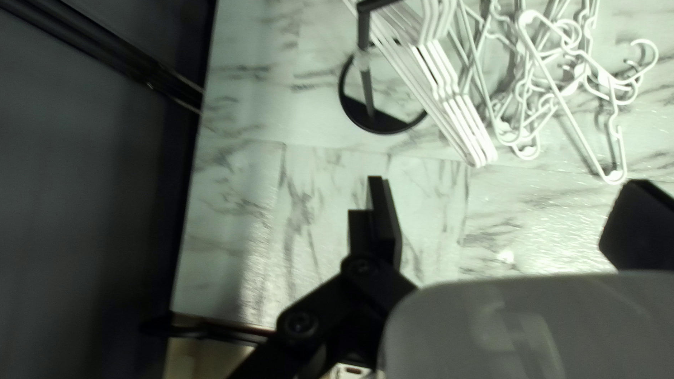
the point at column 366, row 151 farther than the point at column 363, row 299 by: 547 mm
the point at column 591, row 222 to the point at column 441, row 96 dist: 369 mm
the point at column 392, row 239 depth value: 113 mm
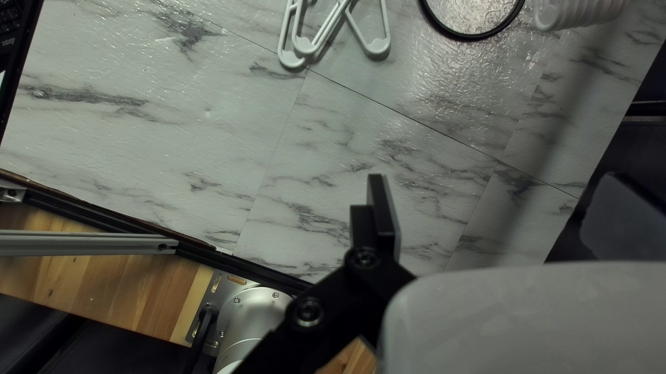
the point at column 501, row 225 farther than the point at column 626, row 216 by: 453 mm
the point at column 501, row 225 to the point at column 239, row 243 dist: 401 mm
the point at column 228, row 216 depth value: 515 mm
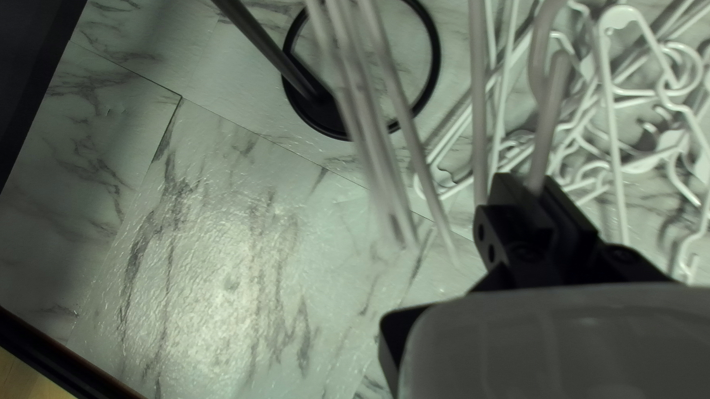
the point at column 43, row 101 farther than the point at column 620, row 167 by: 109 mm
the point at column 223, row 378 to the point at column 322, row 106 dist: 299 mm
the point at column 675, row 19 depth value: 362 mm
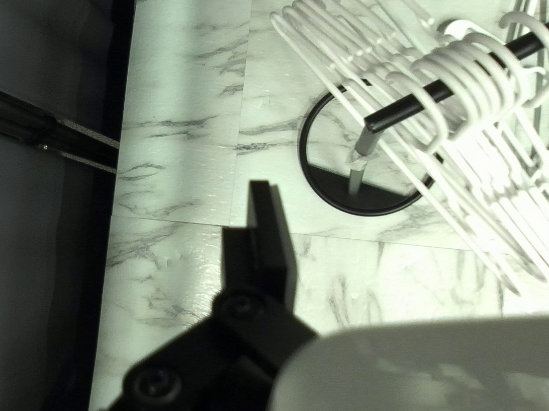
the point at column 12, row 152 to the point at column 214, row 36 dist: 291 mm
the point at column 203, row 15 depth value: 692 mm
